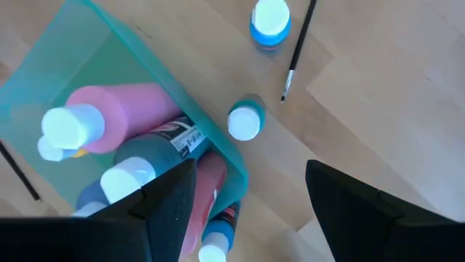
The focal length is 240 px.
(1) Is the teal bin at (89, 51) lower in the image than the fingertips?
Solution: no
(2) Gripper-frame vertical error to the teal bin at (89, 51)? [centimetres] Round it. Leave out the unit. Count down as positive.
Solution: -4
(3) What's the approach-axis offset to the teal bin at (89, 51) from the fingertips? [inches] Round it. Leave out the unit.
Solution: 9
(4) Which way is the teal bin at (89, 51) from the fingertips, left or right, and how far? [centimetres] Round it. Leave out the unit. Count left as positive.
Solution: 19
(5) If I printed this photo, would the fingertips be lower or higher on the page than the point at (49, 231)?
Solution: higher
